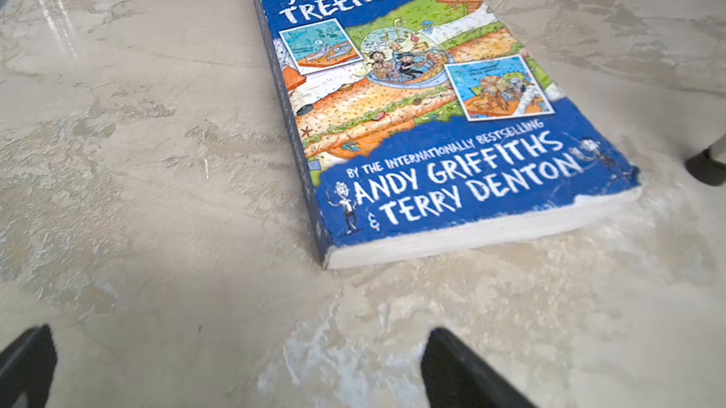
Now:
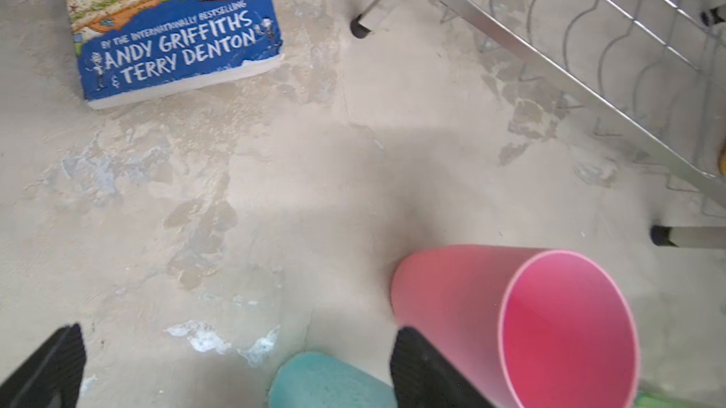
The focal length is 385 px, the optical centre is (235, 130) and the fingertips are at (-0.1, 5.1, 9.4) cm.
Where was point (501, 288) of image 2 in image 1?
out of view
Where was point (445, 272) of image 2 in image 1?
out of view
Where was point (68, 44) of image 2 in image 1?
[292, 179]
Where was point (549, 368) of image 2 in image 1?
out of view
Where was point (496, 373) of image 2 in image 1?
out of view
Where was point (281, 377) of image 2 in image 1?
out of view
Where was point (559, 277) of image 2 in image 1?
out of view
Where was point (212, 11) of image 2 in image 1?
[495, 133]
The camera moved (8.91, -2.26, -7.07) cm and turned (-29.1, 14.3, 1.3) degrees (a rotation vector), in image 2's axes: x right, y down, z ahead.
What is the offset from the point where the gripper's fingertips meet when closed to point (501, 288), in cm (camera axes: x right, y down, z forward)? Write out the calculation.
Same point in image 1: out of view, so can't triangulate
Depth by eye ≈ 18.4 cm
Right of the camera ≈ 12.8 cm
Down from the camera ≈ 7.1 cm
From the fingertips = (right, down, depth) − fingertips = (12.8, 7.1, 18.4) − (-0.1, 5.1, 9.4) = (12.9, 2.0, 9.0) cm
Is that point where the fingertips would close? no
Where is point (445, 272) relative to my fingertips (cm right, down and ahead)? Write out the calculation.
Same point in image 1: out of view, so can't triangulate
Depth by eye ≈ 22.6 cm
Right of the camera ≈ 12.4 cm
Down from the camera ≈ 7.9 cm
From the fingertips = (right, down, depth) − fingertips = (12.4, 7.9, 22.6) − (-0.1, 5.1, 9.4) = (12.5, 2.8, 13.2) cm
Is that point where the fingertips would close? no
